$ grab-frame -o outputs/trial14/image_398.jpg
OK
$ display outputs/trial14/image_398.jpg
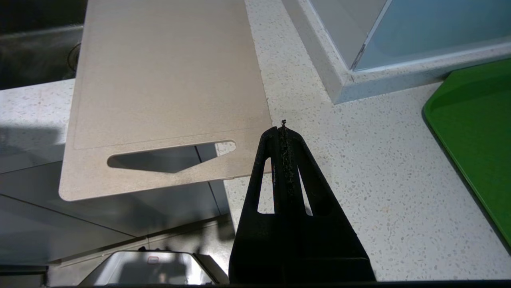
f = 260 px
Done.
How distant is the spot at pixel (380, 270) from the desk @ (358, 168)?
4.4 in
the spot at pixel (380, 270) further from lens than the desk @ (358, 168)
No
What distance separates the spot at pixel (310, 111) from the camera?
13.5 in
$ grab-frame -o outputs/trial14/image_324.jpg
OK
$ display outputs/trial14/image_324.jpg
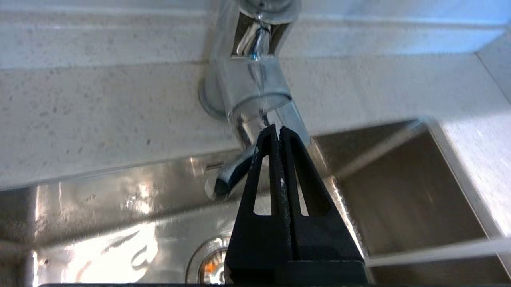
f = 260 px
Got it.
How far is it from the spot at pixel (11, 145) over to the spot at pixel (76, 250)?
7.9 in
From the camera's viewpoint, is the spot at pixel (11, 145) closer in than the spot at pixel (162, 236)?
Yes
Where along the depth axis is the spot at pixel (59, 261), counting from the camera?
13.2 in
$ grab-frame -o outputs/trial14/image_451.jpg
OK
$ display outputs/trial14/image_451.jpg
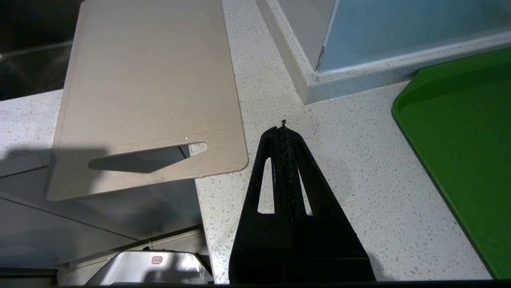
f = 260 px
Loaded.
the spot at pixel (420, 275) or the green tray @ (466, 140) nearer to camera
The spot at pixel (420, 275)
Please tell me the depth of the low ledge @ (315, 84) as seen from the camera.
13.4 in
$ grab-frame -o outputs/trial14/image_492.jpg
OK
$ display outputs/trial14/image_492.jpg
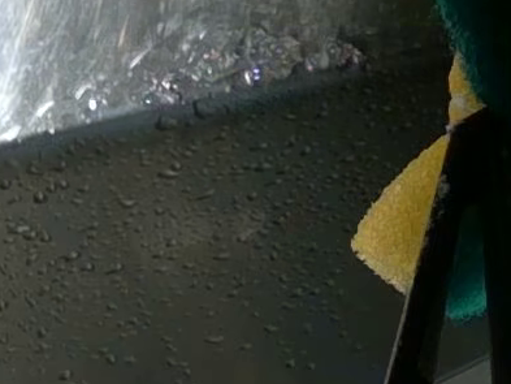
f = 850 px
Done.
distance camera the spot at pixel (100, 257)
13.2 in
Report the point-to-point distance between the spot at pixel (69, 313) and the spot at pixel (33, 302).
0.5 in
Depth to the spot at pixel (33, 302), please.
12.5 in
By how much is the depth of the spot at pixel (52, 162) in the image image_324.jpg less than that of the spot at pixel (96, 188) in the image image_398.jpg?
2.4 in
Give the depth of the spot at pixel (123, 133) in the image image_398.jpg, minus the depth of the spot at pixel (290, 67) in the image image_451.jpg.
-2.8 in
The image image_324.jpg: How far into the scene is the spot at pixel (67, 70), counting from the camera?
9.9 in
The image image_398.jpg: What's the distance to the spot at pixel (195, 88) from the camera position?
13.4 in
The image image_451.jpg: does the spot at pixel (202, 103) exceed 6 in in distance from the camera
Yes
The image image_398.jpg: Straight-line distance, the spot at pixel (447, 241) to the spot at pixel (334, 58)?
9.9 in
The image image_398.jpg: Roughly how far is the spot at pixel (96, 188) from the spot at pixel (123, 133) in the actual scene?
2.7 in
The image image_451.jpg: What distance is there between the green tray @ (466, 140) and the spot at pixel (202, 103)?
14.3 in
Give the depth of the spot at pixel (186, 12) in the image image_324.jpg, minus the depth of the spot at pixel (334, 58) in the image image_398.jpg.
-3.7 in
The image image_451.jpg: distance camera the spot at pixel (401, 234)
11.4 in
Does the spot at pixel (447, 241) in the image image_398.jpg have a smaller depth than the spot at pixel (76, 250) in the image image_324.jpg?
Yes
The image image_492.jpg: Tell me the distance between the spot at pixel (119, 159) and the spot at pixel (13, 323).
4.0 in
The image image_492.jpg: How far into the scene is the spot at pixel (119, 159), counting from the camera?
15.3 in
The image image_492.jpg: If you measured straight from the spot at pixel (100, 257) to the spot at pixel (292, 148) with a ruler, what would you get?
4.1 in
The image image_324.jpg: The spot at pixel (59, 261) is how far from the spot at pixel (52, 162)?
7.9 in
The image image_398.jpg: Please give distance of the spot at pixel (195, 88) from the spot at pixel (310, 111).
6.1 in
